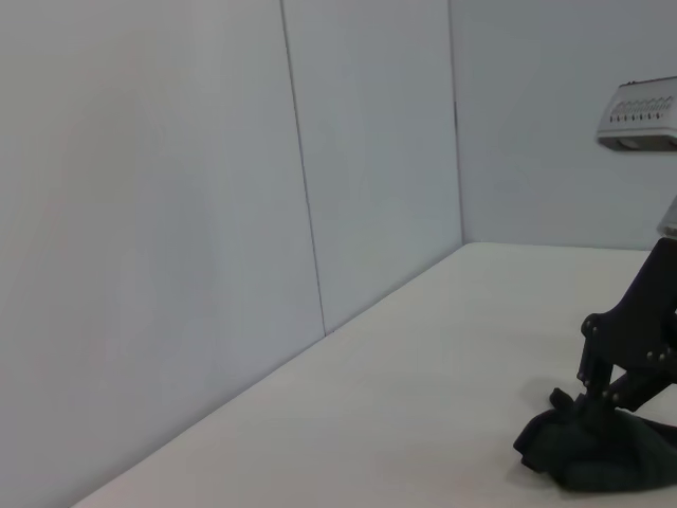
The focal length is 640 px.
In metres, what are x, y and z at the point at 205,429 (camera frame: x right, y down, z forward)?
(-0.112, 0.154, 0.578)

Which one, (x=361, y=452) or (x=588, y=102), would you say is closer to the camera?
(x=361, y=452)

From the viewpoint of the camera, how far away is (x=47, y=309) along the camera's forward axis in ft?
1.542

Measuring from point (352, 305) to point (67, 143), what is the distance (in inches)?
16.20

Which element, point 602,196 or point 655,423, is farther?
point 602,196

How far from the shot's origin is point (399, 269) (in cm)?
88.0

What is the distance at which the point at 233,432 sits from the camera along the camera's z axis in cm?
56.7

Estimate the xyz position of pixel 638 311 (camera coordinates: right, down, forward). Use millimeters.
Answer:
(196, 35, 415)

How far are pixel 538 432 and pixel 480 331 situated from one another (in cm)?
26.6

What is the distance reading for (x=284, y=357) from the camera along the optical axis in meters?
0.690

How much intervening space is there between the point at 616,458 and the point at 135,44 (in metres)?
0.465

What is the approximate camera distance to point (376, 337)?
73.0 cm

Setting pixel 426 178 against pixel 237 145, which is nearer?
pixel 237 145

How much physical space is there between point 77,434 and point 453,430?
0.297 metres

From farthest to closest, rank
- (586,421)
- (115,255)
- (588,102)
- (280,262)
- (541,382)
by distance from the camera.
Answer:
(588,102), (280,262), (541,382), (115,255), (586,421)

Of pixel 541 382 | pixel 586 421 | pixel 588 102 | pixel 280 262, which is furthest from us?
pixel 588 102

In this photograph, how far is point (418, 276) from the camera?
91.3 centimetres

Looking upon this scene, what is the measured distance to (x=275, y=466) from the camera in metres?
0.512

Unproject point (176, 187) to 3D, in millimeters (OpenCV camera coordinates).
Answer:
(-134, -60, 557)

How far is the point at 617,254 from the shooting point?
2.995 feet

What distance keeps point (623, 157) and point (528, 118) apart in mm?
141

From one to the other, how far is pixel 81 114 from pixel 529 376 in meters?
0.446

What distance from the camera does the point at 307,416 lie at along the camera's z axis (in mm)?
579
